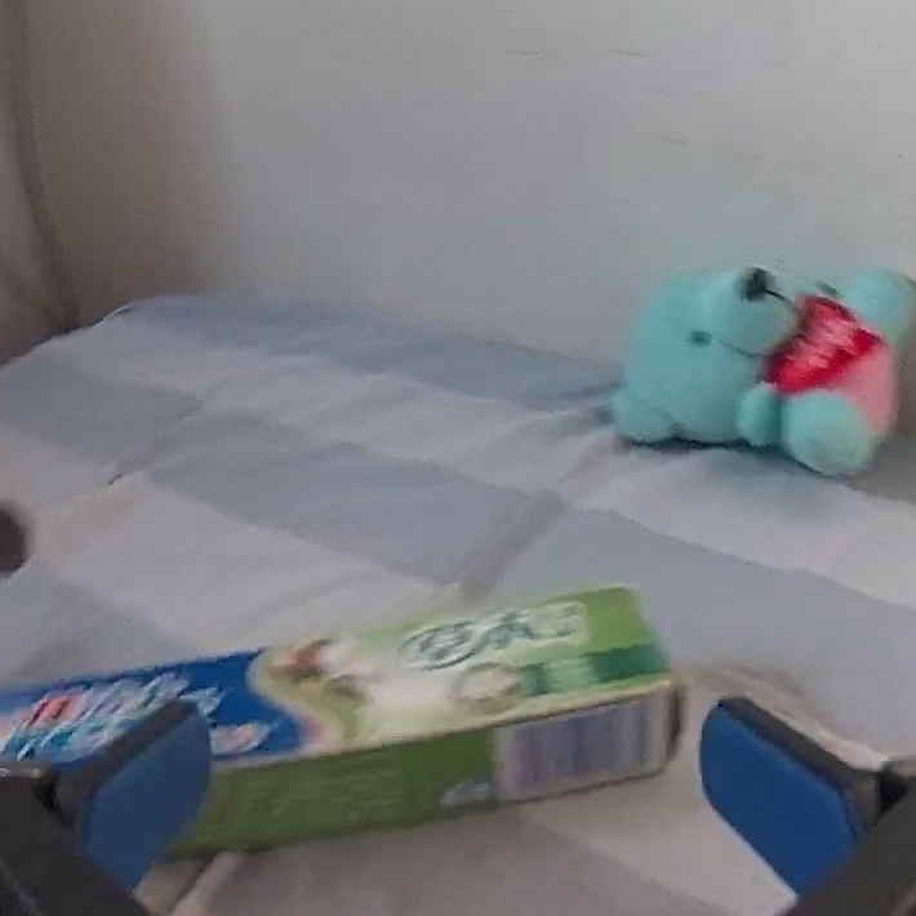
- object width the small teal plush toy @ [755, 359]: 2.3 in
